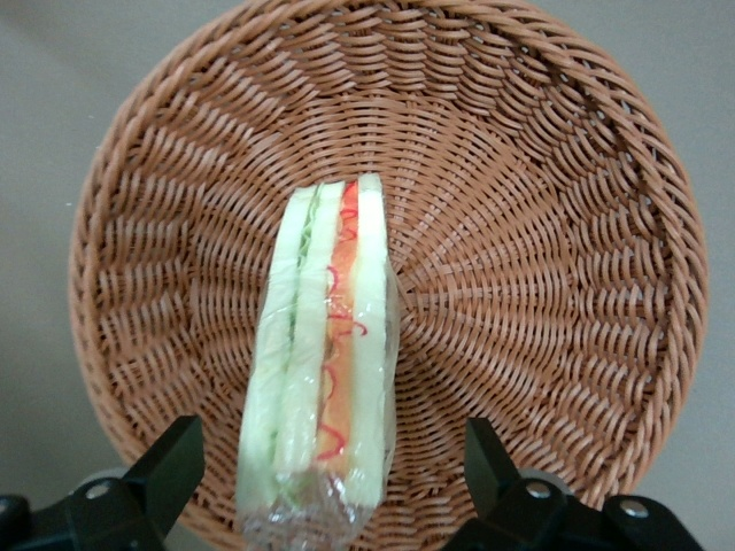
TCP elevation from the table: 4.0 inches
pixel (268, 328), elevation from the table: 3.6 inches
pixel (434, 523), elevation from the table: 1.4 inches
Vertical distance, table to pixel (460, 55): 1.5 inches
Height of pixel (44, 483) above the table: 0.0 inches
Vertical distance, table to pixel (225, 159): 0.7 inches
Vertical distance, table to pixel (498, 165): 0.6 inches
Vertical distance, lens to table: 10.1 inches
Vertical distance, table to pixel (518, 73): 1.6 inches
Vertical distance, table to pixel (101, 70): 0.0 inches
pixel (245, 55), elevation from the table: 1.9 inches
